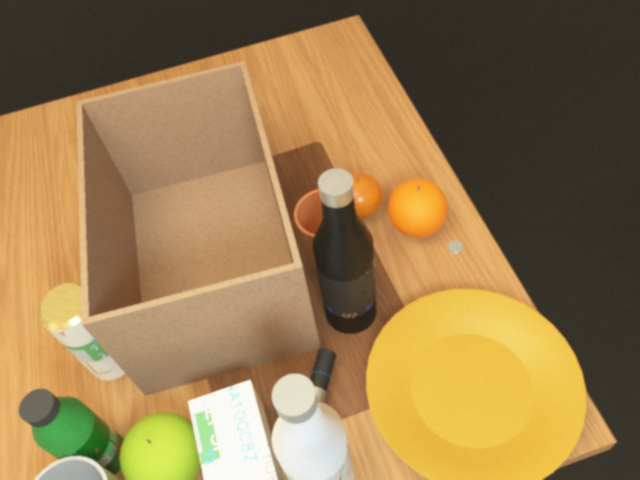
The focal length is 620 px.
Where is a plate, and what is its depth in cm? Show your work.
Position in the image: (475, 388)
Edge pixels: (366, 384), (584, 384)
Size in pixels = 584 - 366 = 218 px
Actual size ≈ 21.8 cm
Distance = focal length · actual size / size in pixels = 620 · 21.8 / 218 = 62.0 cm
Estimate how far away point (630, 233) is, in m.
1.681
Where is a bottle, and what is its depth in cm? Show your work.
Position in the image: (308, 433)
Edge pixels: (272, 437), (342, 422)
Size in pixels = √((342 - 272)² + (437 - 422)²) = 72 px
Actual size ≈ 5.7 cm
Distance = focal length · actual size / size in pixels = 620 · 5.7 / 72 = 49.1 cm
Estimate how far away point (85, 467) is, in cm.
58.3
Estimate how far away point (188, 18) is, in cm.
244.1
